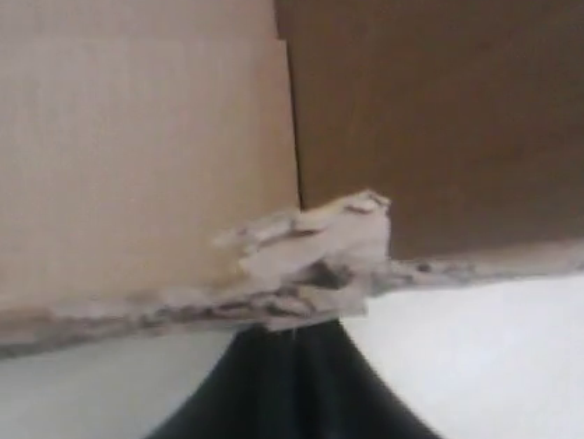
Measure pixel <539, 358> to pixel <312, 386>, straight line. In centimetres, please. ~26.2 cm
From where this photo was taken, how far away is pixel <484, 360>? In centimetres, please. Roughly 31.4 cm.
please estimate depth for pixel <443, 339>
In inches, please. It's about 12.2 in away.
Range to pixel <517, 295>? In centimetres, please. Estimated at 32.5 cm.
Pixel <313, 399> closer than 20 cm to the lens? Yes.
